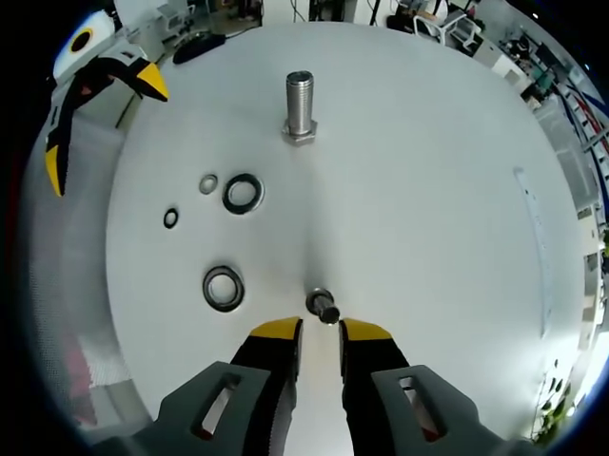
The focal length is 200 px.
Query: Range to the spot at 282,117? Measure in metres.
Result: 0.177 m
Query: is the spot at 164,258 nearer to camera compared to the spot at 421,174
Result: yep
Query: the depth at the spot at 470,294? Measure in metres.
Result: 0.142 m
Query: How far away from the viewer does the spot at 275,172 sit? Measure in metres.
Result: 0.161 m
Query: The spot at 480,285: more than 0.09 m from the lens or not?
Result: yep
